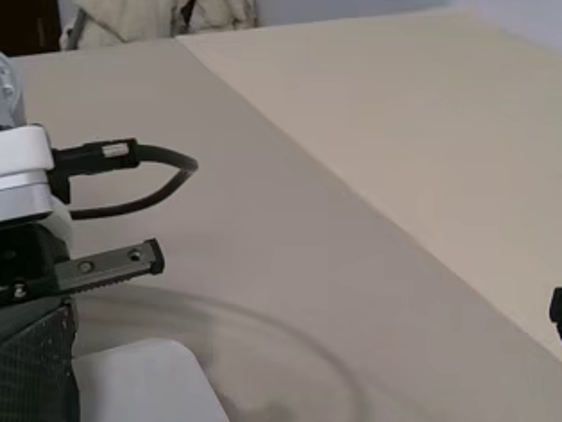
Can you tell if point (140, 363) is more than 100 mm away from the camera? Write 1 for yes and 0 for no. 1
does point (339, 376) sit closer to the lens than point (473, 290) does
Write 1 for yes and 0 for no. 1
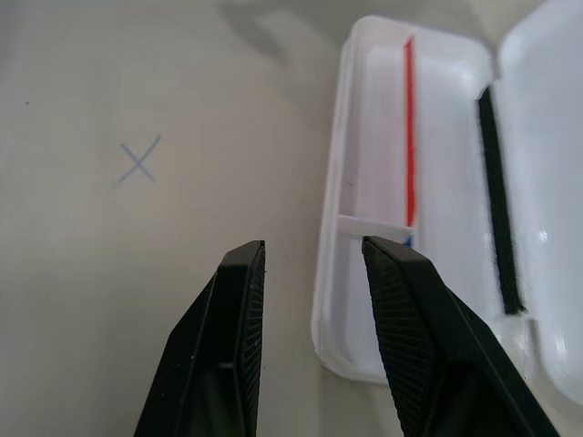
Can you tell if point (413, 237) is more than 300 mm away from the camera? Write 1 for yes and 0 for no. 0
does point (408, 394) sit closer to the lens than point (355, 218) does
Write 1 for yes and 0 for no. 1
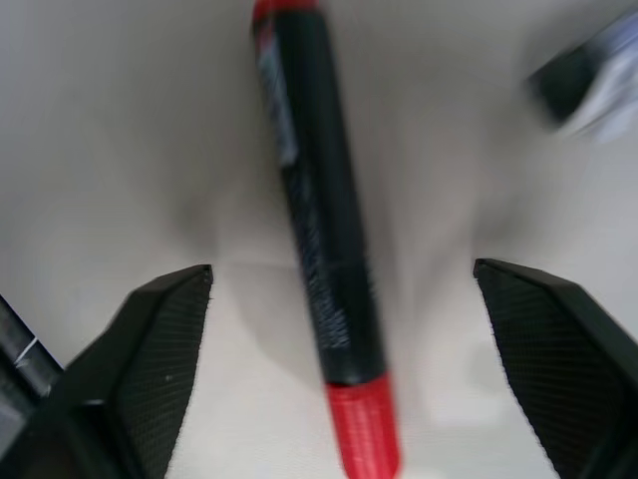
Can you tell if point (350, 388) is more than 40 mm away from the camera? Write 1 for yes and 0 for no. 1
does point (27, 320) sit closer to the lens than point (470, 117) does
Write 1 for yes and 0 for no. 0
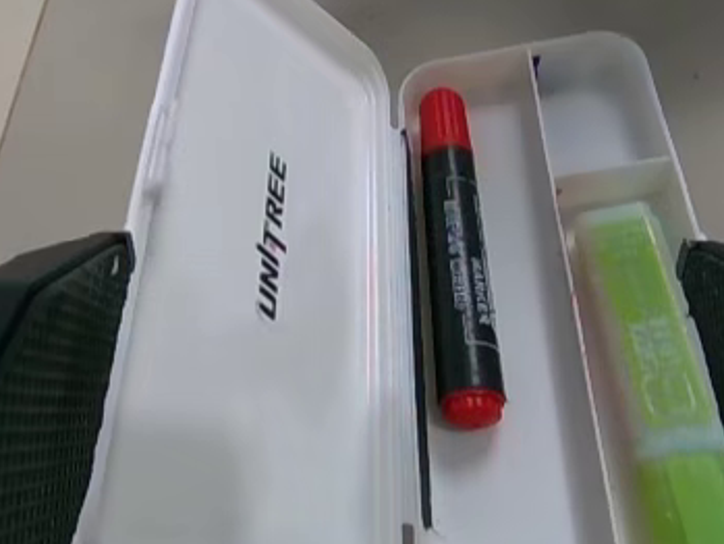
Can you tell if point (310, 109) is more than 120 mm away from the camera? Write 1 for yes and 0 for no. 1
